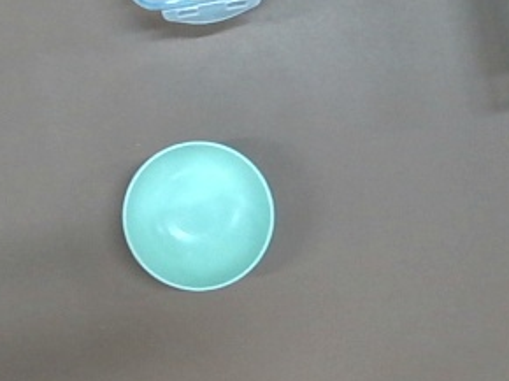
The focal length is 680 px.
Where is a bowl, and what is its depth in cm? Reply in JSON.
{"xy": [199, 208], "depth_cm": 64.5}
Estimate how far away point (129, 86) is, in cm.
64.6
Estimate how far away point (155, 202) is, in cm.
64.1
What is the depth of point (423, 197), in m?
0.653
